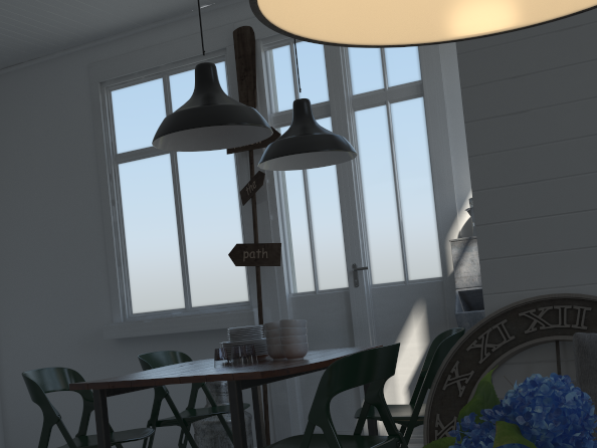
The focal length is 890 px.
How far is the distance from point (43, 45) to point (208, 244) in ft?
7.55

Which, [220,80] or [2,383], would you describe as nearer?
[220,80]

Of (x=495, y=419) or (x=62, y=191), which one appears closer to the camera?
(x=495, y=419)

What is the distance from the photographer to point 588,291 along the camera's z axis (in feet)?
12.0

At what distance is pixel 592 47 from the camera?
370 cm

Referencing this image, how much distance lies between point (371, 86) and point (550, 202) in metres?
3.15

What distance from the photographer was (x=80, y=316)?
7762 millimetres

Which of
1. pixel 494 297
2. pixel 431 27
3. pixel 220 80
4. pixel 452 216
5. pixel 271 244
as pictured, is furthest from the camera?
pixel 220 80

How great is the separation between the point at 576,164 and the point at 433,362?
1313 millimetres

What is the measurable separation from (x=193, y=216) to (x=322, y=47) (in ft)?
5.59

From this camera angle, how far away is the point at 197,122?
4.50 metres

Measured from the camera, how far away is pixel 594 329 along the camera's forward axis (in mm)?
3552

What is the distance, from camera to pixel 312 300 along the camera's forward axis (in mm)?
6826

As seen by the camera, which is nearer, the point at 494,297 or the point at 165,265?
the point at 494,297

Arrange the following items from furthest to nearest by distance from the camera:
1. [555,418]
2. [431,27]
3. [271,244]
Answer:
[271,244]
[431,27]
[555,418]

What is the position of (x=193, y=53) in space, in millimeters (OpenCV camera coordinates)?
(-856, -1379, 7322)

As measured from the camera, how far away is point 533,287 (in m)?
3.75

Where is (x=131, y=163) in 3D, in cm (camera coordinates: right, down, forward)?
(-144, -52, 765)

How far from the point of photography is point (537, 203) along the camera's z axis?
3.76 metres

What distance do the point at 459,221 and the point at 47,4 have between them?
3.48m

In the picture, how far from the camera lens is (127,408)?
24.6ft

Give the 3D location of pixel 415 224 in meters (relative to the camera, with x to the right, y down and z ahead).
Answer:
(0.84, 0.01, 6.51)

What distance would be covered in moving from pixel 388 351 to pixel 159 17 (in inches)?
178
